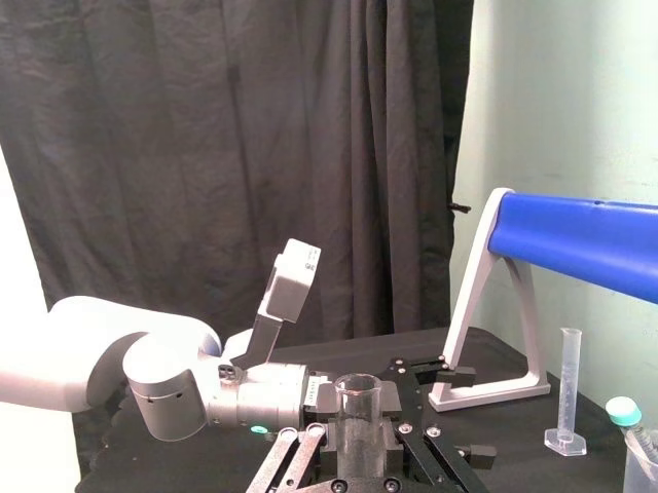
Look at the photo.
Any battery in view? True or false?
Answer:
False
Find a test tube and give the pixel.
Answer:
[355, 416]
Could you estimate how far the spot at [198, 243] is from the camera? Roughly is fine. Tell me briefly.
Answer:
Estimated at 46 inches.
